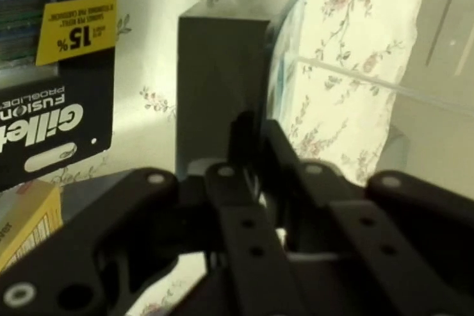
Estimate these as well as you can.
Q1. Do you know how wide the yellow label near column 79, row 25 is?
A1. 28 mm

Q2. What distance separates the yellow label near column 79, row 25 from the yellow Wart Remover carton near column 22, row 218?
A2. 104 mm

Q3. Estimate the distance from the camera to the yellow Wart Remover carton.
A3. 244 mm

